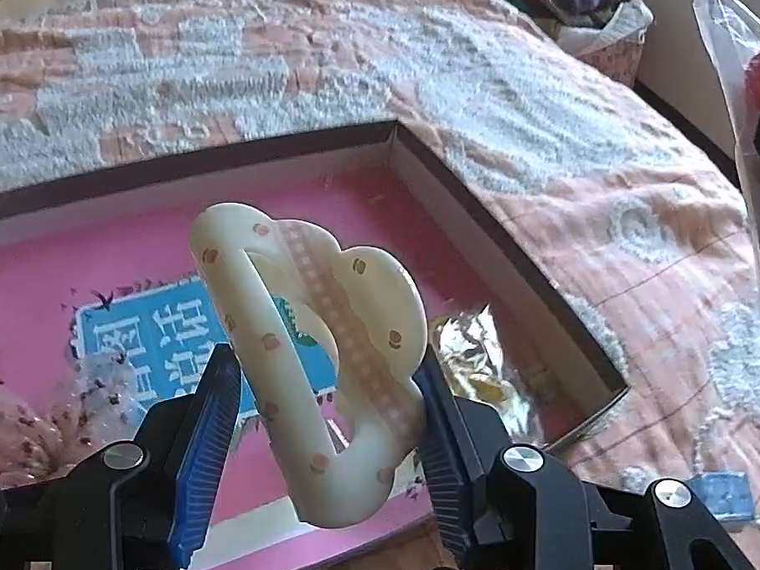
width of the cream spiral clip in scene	4 cm
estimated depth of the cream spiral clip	11 cm
